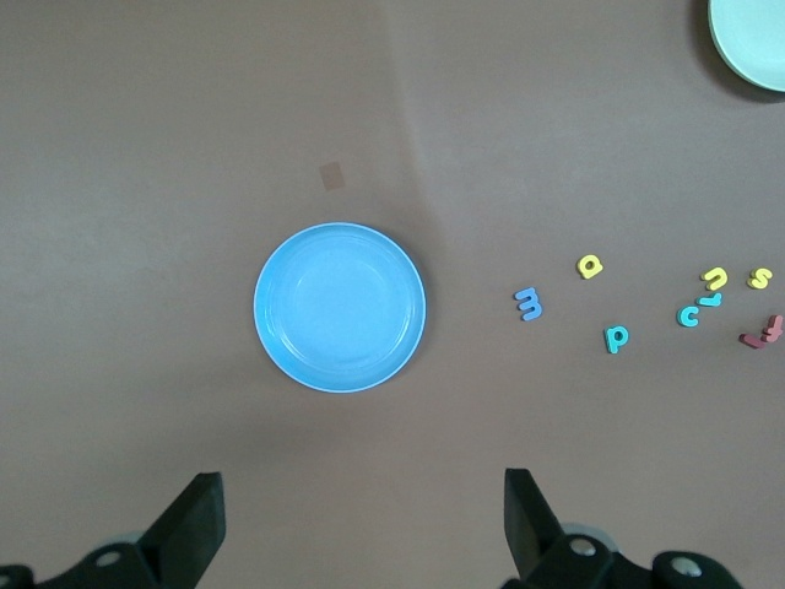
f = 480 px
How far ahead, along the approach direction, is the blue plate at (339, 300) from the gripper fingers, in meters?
Measured along the approach axis, the fingertips are short of the blue plate at (339, 300) by 0.407 m.
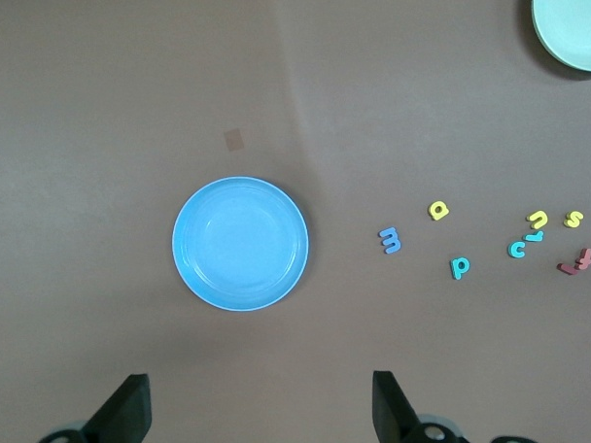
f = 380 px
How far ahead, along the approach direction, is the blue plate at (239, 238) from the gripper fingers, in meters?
Measured along the approach axis, the fingertips are short of the blue plate at (239, 238) by 0.407 m.
